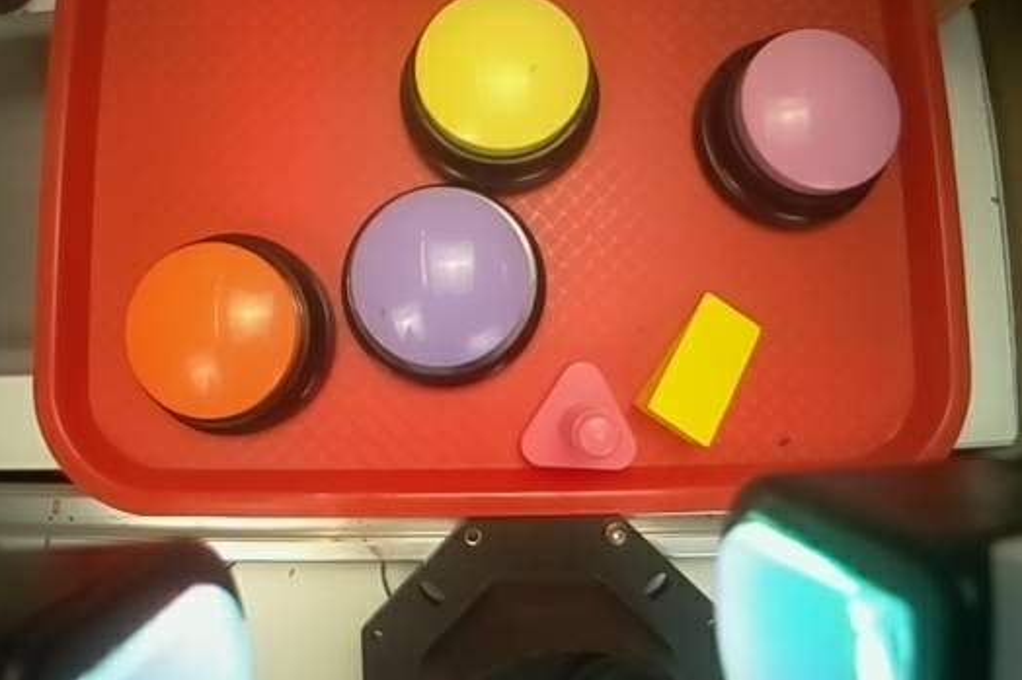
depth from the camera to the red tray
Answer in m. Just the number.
0.287
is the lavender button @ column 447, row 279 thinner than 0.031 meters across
Nope.
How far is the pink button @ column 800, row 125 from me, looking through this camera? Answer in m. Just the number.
0.255
